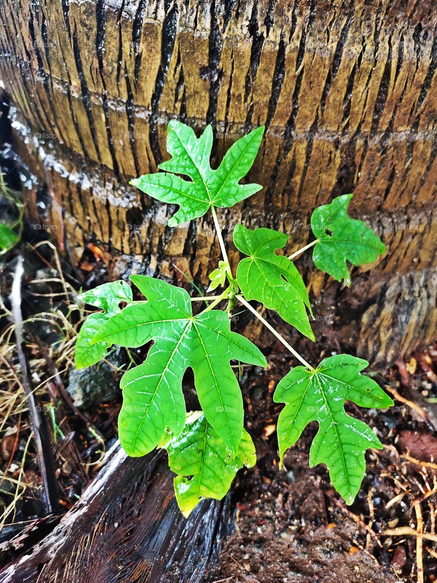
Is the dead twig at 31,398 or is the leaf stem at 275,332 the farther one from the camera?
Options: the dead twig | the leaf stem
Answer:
the dead twig
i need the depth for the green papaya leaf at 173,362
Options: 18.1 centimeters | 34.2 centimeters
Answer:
34.2 centimeters
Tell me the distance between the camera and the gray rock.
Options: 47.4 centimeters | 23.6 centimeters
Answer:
47.4 centimeters
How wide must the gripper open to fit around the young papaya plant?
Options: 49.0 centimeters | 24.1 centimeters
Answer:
24.1 centimeters
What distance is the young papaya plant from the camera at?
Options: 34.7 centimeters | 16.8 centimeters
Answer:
34.7 centimeters
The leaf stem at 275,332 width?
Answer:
0.3 centimeters
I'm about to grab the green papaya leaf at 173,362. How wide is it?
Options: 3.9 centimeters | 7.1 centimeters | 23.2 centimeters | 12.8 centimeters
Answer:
12.8 centimeters
